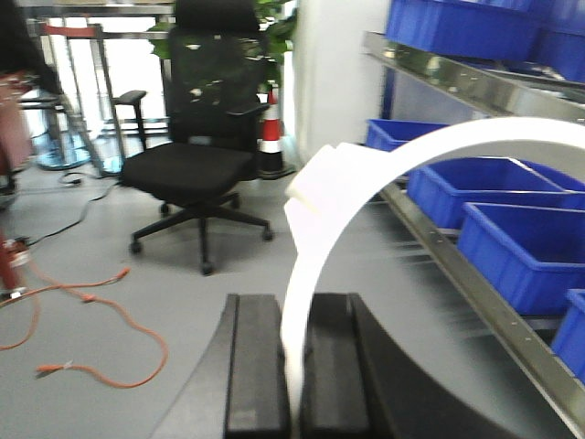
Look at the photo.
A string stretched from pixel x=509, y=246 to pixel x=170, y=259 would measure 1.44 metres.
The camera sees pixel x=483, y=242 at a depth of 1.13 metres.
The image puts pixel x=170, y=259 at a depth of 2.02 metres.
As far as I can tell, pixel x=509, y=246 is 1.01 metres from the camera.
In this photo, of pixel x=446, y=72 and pixel x=97, y=238, the more distant one is pixel x=97, y=238.
